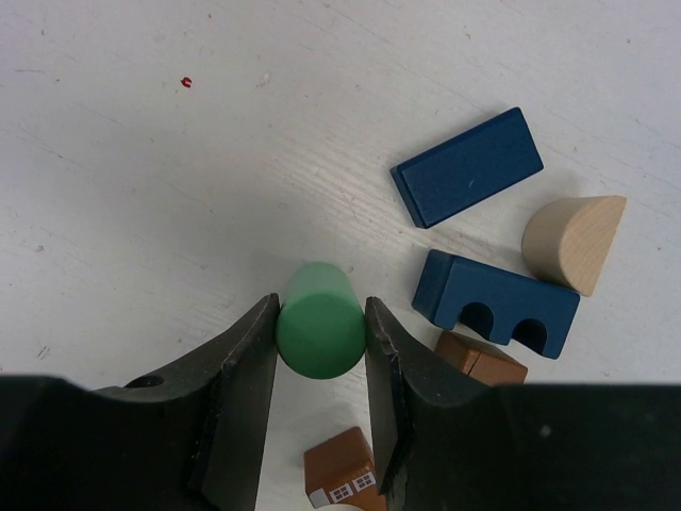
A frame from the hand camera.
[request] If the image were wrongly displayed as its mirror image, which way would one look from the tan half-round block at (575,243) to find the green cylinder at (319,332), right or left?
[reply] right
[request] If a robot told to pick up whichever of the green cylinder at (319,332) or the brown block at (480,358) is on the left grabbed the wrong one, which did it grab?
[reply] the brown block
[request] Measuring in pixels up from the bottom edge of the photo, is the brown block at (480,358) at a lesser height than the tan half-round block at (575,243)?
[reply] yes
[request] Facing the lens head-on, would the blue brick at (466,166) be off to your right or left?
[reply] left
